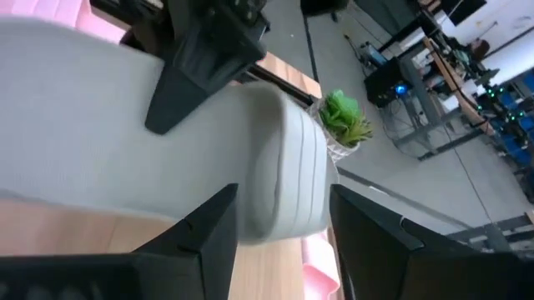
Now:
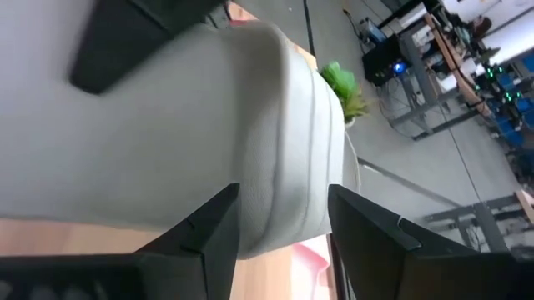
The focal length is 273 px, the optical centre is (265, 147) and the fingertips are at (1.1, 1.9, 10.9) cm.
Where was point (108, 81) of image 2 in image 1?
[168, 126]
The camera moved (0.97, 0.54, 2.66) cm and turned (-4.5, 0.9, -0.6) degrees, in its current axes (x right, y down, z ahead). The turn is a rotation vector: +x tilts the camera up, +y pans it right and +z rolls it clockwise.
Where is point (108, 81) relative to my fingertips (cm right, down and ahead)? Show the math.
Match in image 1: (168, 126)
Lens distortion: small
Without the rotation = (168, 126) rotated by (4.5, -0.9, 0.6) degrees = (163, 103)
Shift in x = 163 - 108 = 55 px
Pixels from centre = 163 - 265 = -102 px
Depth = (focal length * move right - pixels from centre * move ahead) / shift = (273 * 0.97 - (-102) * 2.66) / 55 = (264.81 - (-271.32)) / 55 = 536.13 / 55 = 9.7 cm
Right of the camera = (x - centre x) * depth / focal length = (108 - 265) * 9.7 / 273 = -5.6 cm
Down from the camera = (y - centre y) * depth / focal length = (81 - 147) * 9.7 / 273 = -2.3 cm
Offset = (right, down, depth) - fingertips = (-5.6, -2.3, 9.7) - (1.1, 1.9, 10.9) = (-6.7, -4.2, -1.2) cm
Would the fingertips close on that exact spot? no
